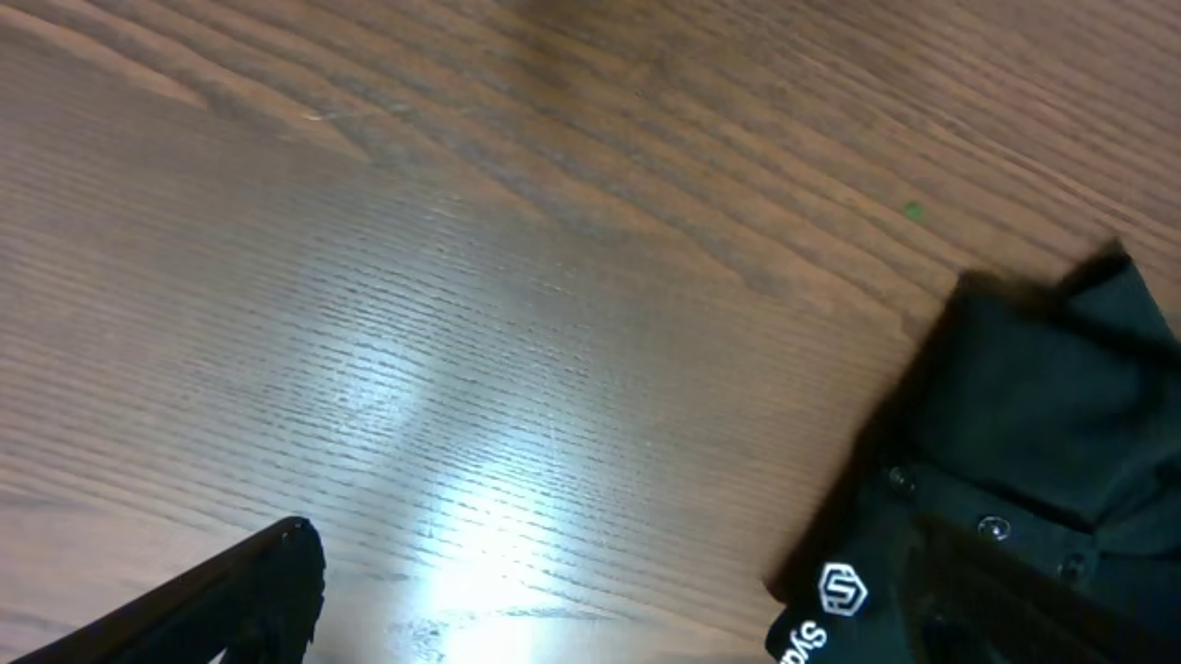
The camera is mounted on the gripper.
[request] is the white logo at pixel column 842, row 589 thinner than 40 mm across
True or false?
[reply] True.
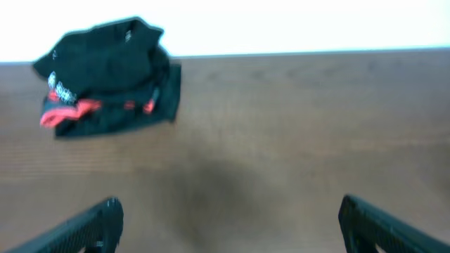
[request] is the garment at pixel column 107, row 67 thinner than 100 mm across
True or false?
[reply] False.
